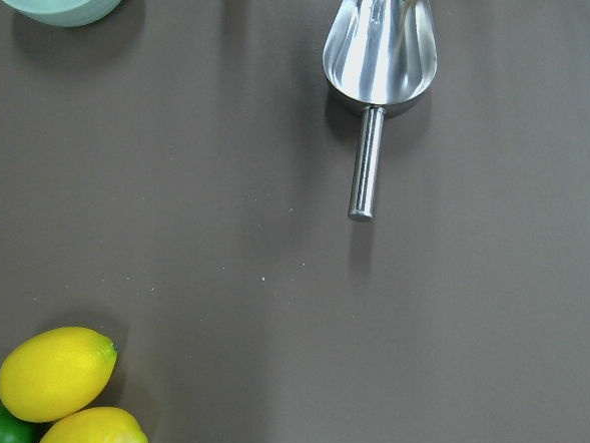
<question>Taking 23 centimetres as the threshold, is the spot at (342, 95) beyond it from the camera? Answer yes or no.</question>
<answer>yes</answer>
